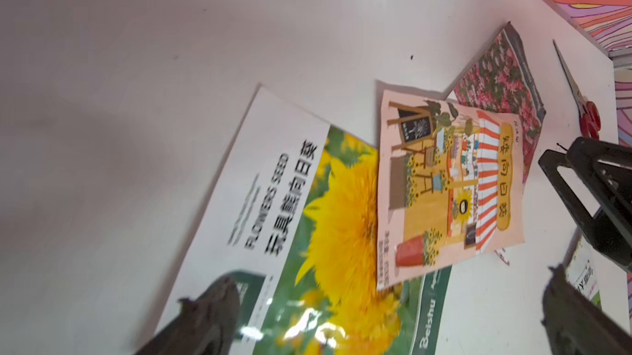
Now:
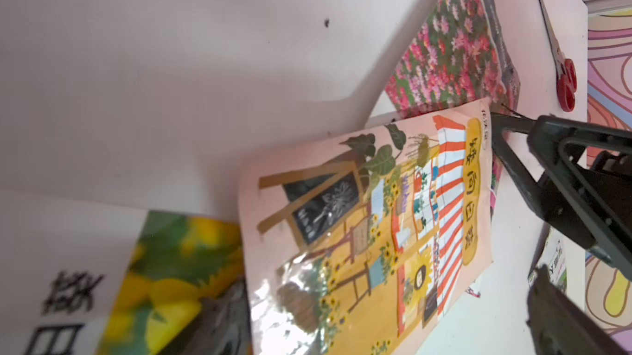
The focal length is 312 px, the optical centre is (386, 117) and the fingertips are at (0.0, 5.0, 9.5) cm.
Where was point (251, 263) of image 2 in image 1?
[382, 136]
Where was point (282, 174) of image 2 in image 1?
[398, 104]
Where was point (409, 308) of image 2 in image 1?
[455, 223]
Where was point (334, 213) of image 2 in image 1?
[418, 133]
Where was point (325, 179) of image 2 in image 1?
[415, 114]
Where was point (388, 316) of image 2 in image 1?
[442, 216]
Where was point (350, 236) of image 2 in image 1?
[424, 152]
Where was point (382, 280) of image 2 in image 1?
[440, 189]
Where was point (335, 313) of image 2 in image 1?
[414, 188]
